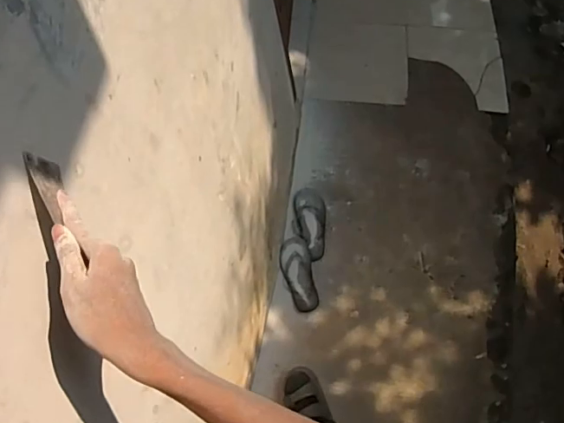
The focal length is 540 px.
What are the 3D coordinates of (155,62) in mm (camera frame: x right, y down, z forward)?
(-162, -196, 666)

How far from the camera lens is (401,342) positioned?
1599 millimetres

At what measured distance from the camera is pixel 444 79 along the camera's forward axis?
1.980 metres

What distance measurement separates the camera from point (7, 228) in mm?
406

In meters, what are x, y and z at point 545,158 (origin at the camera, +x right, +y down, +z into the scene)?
(1.268, -0.209, 2.292)

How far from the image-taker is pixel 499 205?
1711mm

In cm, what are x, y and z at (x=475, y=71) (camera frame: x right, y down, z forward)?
(78.2, -50.7, 194.0)

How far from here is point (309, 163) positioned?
1.892m

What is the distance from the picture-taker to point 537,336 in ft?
6.338

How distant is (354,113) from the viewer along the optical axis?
1946 mm

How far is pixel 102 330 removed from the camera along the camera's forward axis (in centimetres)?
37.0

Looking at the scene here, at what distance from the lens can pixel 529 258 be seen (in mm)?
2042
